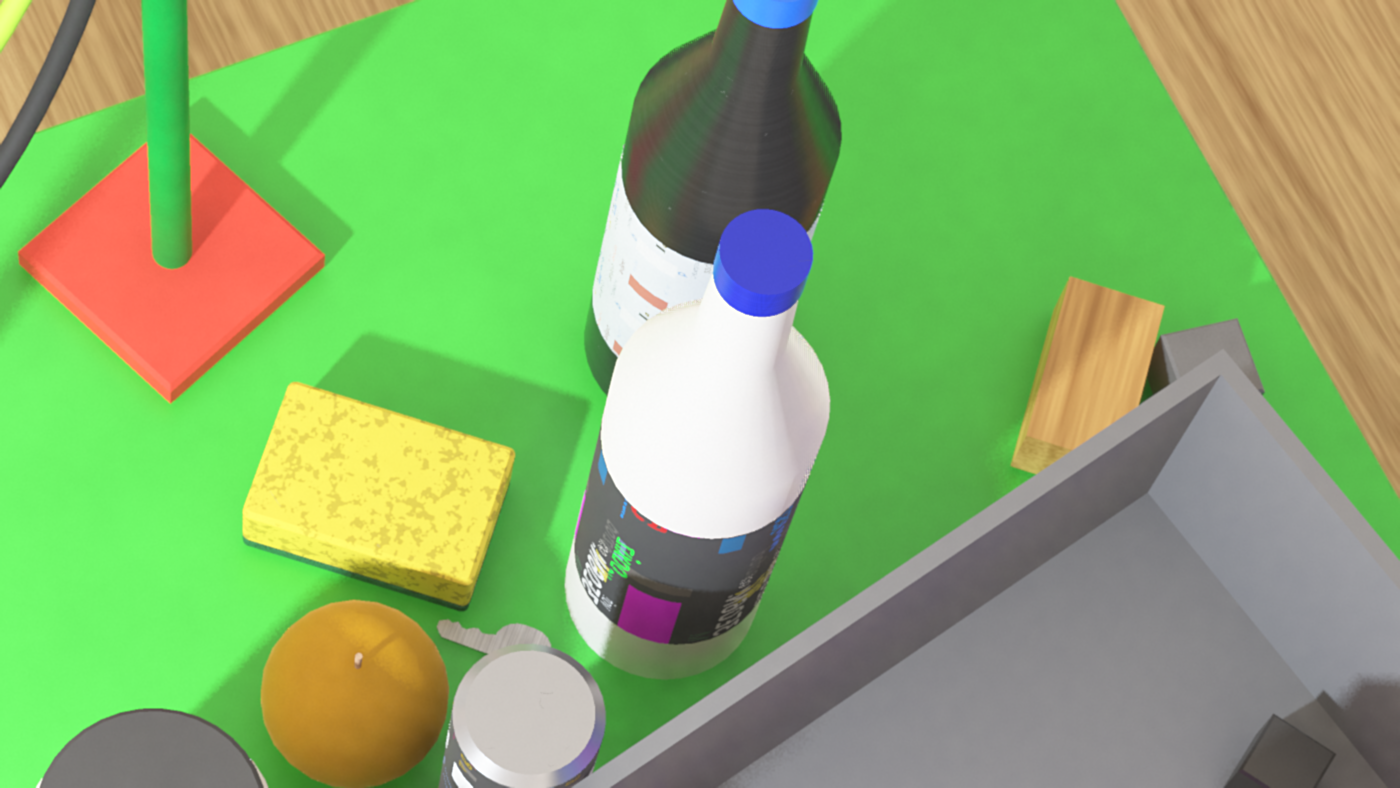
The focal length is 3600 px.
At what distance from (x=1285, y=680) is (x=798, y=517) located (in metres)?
0.20

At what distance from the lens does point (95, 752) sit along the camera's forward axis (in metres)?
1.24

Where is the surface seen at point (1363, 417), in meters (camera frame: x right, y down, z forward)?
(0.433, 0.015, 2.346)

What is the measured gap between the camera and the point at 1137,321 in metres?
1.44

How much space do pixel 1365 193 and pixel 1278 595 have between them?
3.488 ft

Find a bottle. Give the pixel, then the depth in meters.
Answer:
(700, 461), 1.214 meters

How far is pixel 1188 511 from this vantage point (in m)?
1.42

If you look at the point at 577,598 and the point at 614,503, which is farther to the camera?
the point at 577,598

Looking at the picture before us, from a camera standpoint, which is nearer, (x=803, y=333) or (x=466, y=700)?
(x=466, y=700)

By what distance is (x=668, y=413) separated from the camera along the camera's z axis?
120.9 cm

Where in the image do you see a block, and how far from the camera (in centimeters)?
(1086, 371), 143.2 centimeters

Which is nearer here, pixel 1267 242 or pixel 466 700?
pixel 466 700

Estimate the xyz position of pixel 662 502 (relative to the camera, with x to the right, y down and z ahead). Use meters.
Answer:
(-0.013, 0.037, 1.240)

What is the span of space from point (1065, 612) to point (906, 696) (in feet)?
0.24

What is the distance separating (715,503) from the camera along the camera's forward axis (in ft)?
4.03

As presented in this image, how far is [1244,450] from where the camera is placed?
135.6cm

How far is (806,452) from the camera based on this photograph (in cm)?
123.1

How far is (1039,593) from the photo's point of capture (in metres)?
1.42

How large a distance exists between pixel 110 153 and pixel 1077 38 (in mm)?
410
